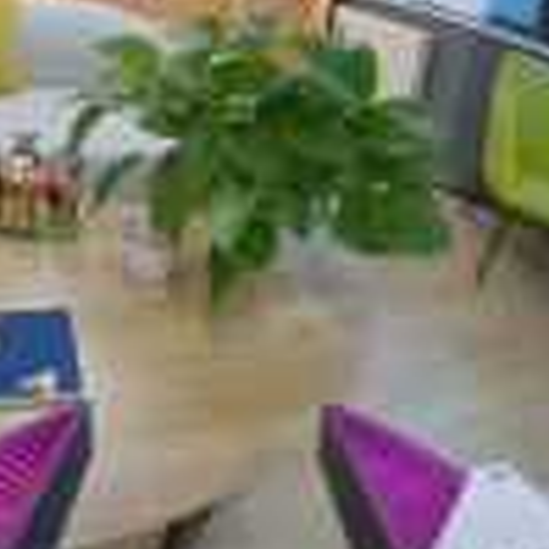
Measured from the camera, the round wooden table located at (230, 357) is 54 centimetres away.
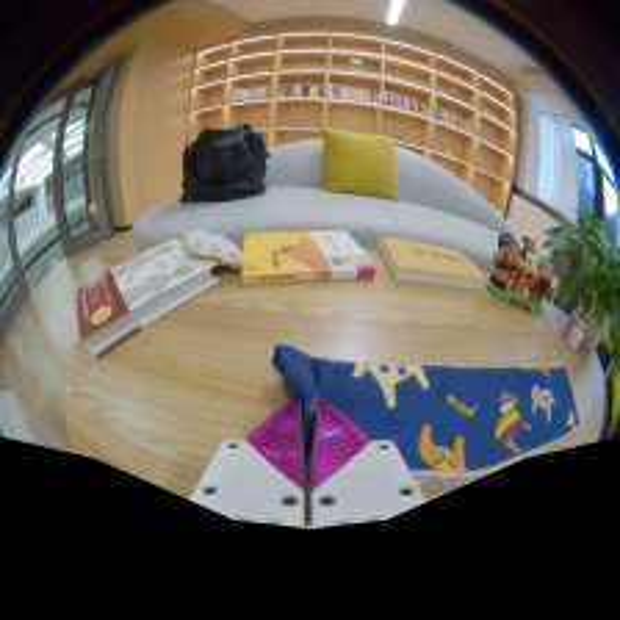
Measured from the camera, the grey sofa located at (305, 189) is 111 centimetres away.
